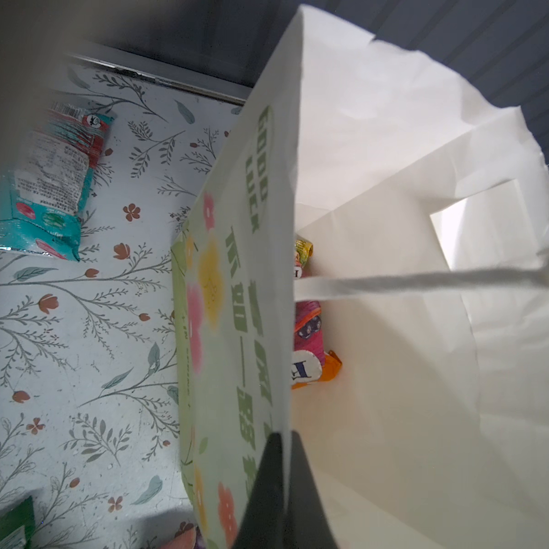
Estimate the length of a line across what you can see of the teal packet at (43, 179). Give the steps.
True span ≈ 13.2 cm
Opposite edges: (26, 251), (62, 102)
Span in the image = √((62 - 26)² + (251 - 102)²) = 153 px
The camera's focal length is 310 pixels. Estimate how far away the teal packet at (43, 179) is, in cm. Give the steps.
Distance = focal length · true span / span in the image = 310 · 13.2 / 153 = 26.7 cm
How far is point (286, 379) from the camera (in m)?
0.081
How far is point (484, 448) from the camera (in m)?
0.198
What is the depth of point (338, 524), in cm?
23.5
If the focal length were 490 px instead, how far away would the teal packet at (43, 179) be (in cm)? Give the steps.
Distance = focal length · true span / span in the image = 490 · 13.2 / 153 = 42.3 cm
